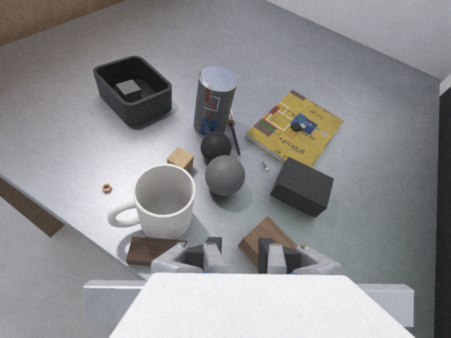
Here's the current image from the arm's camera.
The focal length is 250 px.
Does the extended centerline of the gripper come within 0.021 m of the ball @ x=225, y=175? no
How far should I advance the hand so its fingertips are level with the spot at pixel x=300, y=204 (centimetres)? Roughly 26.9 cm ahead of the tips.
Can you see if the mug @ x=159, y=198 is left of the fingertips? yes
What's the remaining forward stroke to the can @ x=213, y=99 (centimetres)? About 25.6 cm.
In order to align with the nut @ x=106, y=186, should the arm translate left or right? It's left for the nut @ x=106, y=186.
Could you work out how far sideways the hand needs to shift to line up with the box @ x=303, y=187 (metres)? Maybe 0.122 m to the right.
